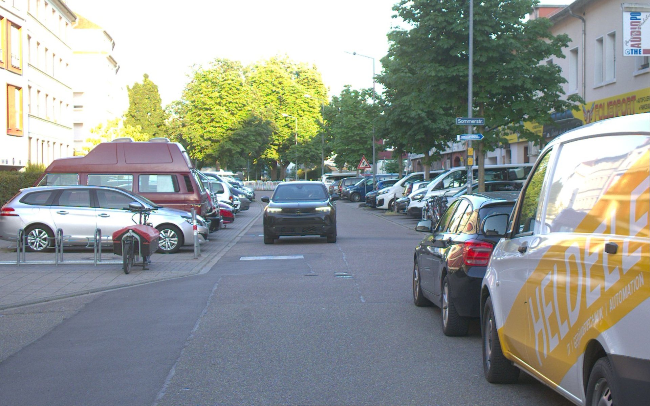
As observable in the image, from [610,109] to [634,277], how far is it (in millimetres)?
35739

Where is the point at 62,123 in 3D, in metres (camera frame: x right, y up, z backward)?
(-17.52, 5.03, -78.14)

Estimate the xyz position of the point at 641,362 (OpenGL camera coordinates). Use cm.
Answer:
(139, -71, -507)

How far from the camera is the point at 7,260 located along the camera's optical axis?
22.5 m

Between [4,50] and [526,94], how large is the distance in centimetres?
3384

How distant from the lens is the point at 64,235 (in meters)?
24.7

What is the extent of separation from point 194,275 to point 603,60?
2579 centimetres

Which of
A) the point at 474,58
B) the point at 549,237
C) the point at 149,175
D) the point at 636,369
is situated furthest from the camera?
the point at 474,58

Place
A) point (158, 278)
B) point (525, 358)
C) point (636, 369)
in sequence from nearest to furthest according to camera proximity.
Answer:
point (636, 369), point (525, 358), point (158, 278)

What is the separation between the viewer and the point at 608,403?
5727mm

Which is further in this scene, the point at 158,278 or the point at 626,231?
the point at 158,278

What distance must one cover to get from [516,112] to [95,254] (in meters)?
16.2

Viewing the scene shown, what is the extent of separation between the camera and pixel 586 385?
20.1 feet

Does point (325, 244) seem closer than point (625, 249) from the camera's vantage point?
No

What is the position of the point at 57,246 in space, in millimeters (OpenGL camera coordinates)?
(-5677, -1018, -24769)

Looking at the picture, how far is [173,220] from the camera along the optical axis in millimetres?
25003

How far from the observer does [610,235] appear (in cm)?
580

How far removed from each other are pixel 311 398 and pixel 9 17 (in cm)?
5767

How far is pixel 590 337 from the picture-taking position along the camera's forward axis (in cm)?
577

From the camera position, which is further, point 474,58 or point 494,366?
point 474,58

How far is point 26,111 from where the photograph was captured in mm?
65293

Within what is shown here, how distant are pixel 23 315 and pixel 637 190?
426 inches

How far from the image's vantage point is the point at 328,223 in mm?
27938
